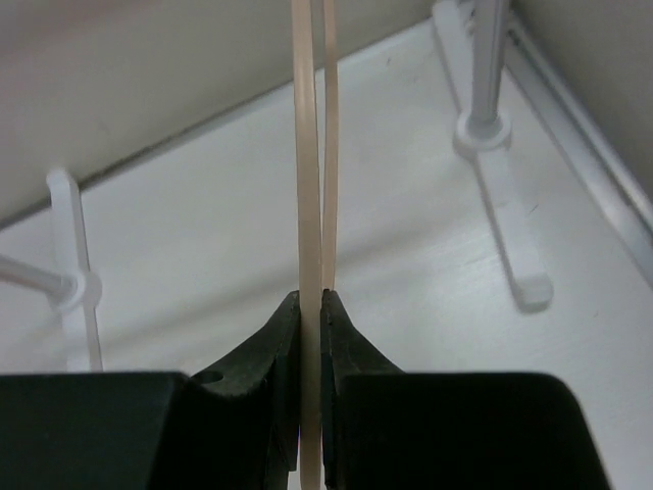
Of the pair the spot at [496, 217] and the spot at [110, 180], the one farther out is the spot at [110, 180].
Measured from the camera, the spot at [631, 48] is 35.7 cm away.
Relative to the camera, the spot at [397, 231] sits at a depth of 43.2 cm.
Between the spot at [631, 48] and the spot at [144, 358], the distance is 58.1 cm.
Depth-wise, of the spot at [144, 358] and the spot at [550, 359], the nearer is the spot at [550, 359].
